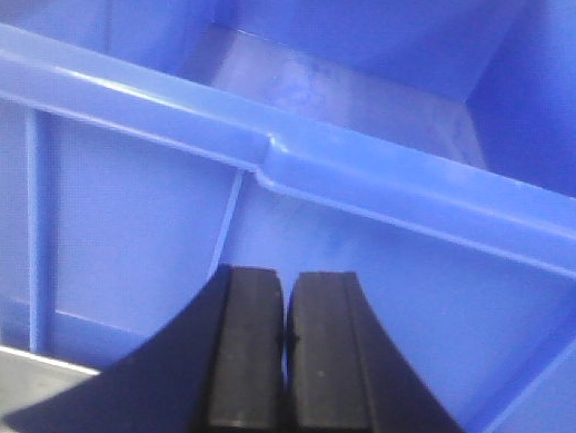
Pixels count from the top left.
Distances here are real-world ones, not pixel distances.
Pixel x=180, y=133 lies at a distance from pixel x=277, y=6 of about 18 in.
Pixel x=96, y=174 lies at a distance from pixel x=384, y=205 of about 4 in.
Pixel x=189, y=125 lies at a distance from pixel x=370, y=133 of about 15 in.
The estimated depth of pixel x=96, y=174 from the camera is 8 in.
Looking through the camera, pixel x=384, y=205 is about 7 in away.
